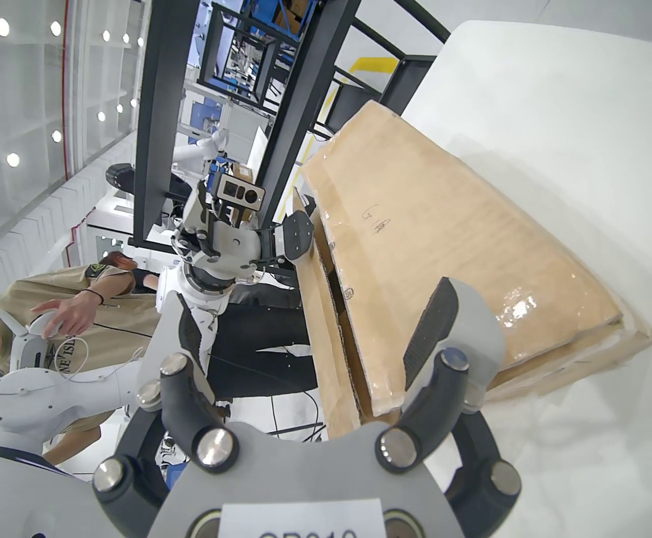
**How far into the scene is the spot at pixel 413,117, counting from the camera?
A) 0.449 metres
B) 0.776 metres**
A

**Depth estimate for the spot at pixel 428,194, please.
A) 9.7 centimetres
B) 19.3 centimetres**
B

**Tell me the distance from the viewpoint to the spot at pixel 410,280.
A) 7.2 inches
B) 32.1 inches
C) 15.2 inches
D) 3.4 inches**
A

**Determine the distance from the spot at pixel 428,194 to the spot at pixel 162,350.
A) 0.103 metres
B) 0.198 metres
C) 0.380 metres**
B

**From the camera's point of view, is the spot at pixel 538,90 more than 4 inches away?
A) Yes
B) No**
A

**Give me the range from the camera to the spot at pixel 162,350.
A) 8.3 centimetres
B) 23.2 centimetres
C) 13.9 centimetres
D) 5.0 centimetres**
A

